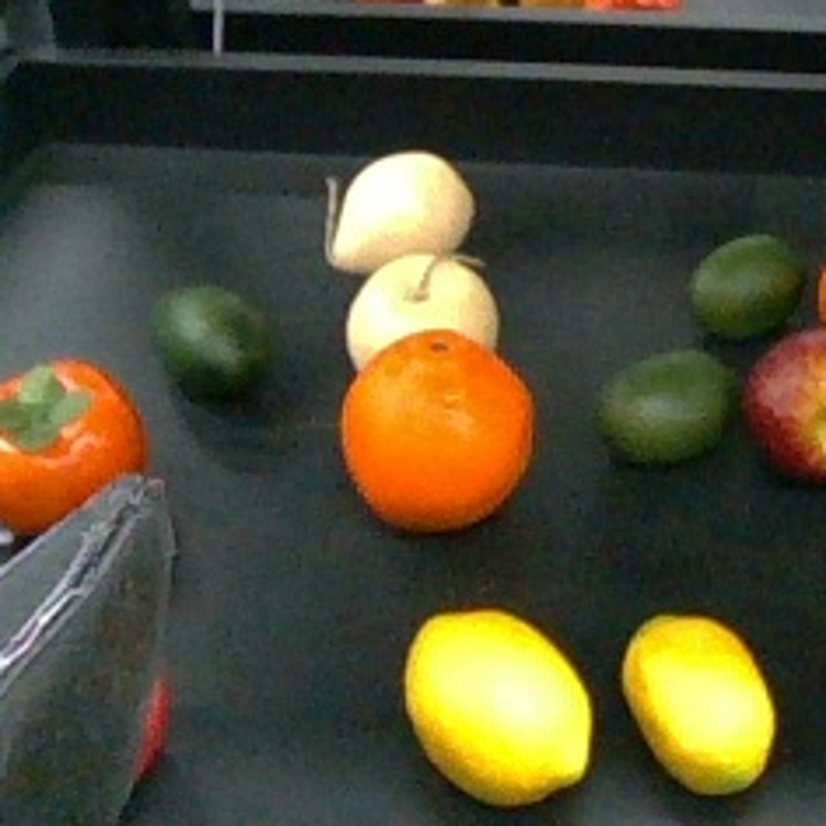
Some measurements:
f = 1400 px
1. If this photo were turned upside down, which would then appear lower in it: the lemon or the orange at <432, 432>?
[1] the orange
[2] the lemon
1
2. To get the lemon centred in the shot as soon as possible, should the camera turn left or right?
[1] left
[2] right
2
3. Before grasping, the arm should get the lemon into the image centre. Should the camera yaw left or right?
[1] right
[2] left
1
